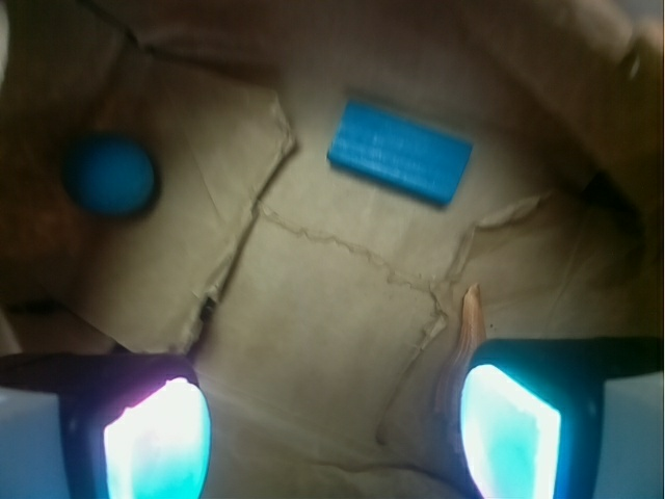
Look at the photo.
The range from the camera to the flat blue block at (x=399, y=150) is 161 mm.
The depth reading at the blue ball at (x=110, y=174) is 169 mm.
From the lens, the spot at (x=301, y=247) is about 177 mm away.
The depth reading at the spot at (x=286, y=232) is 177 mm.
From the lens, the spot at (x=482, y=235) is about 166 mm away.
